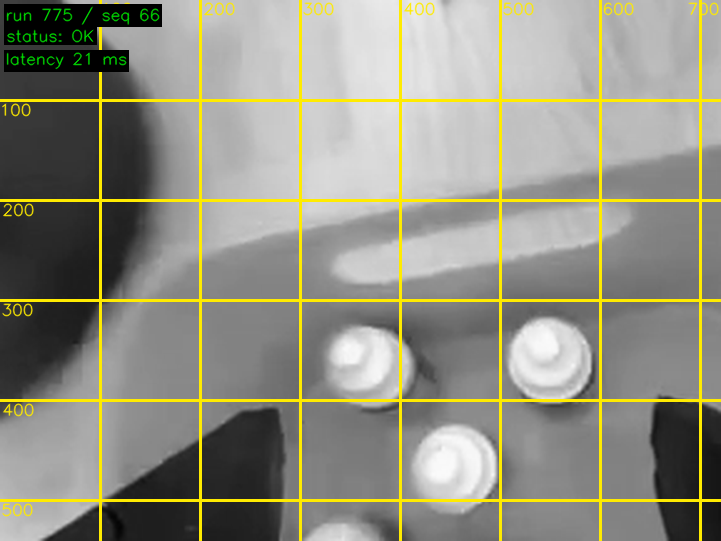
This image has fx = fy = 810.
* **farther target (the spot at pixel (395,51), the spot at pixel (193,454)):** The spot at pixel (395,51)
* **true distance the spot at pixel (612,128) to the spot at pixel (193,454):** 6.4 in
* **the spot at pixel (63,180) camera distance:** 9.0 in
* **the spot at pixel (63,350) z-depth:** 9.3 in
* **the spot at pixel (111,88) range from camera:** 9.3 in
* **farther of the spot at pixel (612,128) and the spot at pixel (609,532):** The spot at pixel (612,128)
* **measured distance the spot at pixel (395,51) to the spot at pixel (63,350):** 5.1 in
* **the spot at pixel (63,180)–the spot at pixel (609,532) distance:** 6.7 in
